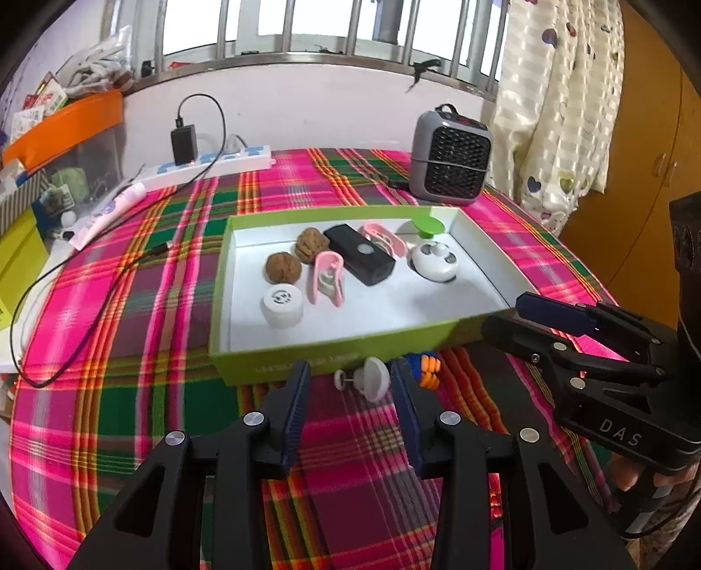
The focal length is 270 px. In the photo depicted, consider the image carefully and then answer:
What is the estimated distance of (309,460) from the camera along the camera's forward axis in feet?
0.404

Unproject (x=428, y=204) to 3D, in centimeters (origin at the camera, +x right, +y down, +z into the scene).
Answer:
(10.7, -12.9, 34.4)

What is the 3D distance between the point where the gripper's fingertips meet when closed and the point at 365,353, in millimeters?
22

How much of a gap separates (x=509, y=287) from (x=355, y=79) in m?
0.533

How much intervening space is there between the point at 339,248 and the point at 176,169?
0.341 metres

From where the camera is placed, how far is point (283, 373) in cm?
14.5

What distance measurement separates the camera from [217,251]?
0.230 meters

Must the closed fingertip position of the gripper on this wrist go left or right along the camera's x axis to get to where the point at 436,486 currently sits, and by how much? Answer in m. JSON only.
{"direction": "right", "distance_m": 0.047}

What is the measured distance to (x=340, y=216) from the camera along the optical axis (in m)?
0.243

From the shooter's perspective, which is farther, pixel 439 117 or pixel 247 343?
pixel 439 117

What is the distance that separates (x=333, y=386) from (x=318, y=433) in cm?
3.1

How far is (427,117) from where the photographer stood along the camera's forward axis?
0.275 metres

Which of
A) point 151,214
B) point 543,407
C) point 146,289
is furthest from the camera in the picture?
point 151,214

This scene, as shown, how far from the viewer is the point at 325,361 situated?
5.75 inches

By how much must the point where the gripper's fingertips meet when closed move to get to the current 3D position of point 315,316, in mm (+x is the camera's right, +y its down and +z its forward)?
(-25, -22, 60)

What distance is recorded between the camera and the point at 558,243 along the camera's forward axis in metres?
0.346

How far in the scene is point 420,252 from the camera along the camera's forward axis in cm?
23.2

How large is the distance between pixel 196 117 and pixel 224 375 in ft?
1.819

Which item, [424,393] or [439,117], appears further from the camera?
[439,117]

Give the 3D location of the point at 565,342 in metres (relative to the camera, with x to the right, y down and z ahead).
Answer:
(0.100, 0.021, 0.096)

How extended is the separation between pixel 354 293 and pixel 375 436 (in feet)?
0.362

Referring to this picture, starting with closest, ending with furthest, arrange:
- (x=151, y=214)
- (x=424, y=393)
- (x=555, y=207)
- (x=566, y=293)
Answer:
(x=424, y=393), (x=566, y=293), (x=151, y=214), (x=555, y=207)

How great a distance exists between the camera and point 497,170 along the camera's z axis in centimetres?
64.1

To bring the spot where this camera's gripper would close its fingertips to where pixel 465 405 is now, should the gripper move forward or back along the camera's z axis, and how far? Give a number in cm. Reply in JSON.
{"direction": "forward", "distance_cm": 2.2}

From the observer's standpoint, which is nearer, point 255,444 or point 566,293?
point 255,444

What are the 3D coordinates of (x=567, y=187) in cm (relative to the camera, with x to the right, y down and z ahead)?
(67.8, -34.5, 58.8)

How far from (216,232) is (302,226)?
0.319 feet
